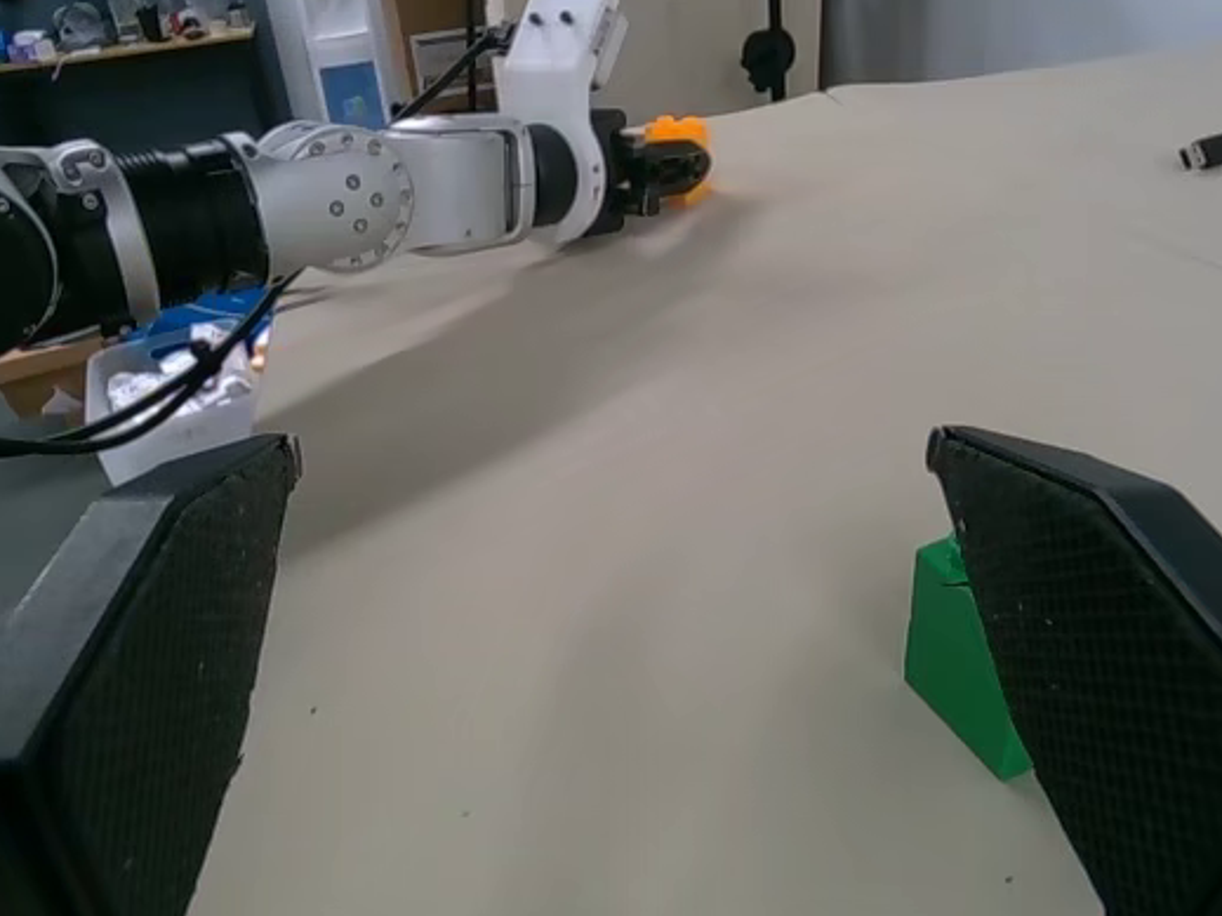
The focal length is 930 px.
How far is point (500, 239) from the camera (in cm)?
40.8
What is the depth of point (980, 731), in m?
0.18
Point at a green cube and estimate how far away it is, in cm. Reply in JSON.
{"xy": [947, 665], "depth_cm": 19.1}
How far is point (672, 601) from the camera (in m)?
0.24
